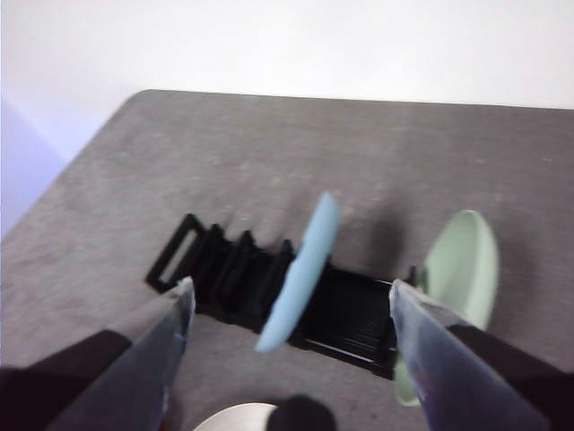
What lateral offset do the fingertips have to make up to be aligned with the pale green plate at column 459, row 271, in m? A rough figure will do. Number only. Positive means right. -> 0.18
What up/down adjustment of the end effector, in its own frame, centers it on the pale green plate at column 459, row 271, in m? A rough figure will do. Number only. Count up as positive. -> -0.14
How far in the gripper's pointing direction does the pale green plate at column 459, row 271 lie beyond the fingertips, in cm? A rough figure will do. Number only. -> 26
